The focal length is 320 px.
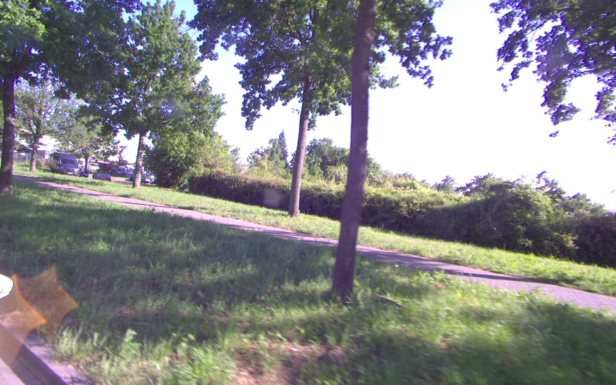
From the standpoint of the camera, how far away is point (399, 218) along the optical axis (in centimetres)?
1517

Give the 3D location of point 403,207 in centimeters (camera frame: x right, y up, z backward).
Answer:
(448, -30, -1512)

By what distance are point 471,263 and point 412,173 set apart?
3009 cm

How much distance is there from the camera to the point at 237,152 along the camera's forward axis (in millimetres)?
46193

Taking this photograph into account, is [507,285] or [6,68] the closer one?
[507,285]

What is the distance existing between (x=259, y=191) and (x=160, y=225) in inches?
576

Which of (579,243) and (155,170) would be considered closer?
(579,243)

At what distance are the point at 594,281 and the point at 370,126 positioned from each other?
7.10m

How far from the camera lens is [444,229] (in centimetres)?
1396

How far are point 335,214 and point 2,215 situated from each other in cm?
1360

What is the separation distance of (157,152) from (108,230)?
26.7 m

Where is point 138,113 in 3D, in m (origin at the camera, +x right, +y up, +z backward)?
(-10.05, 4.99, -18.65)

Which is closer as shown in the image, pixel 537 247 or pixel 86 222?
pixel 86 222

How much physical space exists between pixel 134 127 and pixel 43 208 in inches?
307

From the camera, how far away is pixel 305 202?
19.4 meters

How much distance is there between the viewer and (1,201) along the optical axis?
8601 mm

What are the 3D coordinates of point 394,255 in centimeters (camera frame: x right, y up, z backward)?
(215, -132, -803)

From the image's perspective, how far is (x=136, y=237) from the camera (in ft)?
20.2

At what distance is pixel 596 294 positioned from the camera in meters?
6.29

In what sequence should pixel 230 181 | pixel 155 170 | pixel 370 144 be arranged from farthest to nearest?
pixel 155 170 → pixel 230 181 → pixel 370 144

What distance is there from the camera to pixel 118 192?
16466 millimetres

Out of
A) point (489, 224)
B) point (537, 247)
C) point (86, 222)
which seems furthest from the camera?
point (489, 224)

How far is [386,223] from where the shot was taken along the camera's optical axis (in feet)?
50.9
